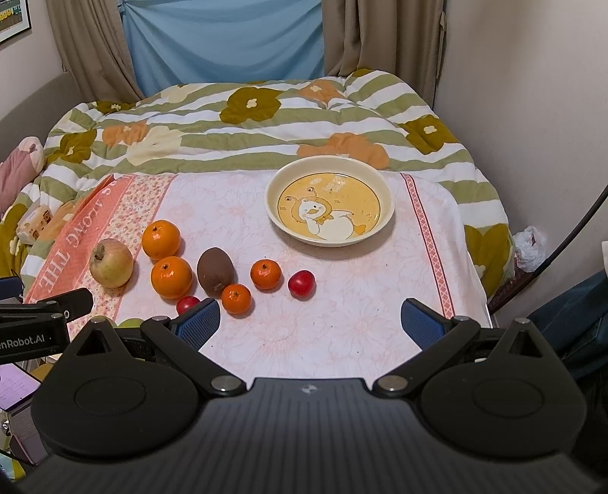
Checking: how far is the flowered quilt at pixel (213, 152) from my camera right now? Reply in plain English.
The distance between the lens and the flowered quilt at pixel (213, 152) is 35.3 inches.

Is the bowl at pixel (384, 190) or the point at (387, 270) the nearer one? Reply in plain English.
In the depth comparison of the bowl at pixel (384, 190) and the point at (387, 270), the closer one is the point at (387, 270).

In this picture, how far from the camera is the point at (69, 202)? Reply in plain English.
Judging by eye, the point at (69, 202) is 30.4 inches from the camera.

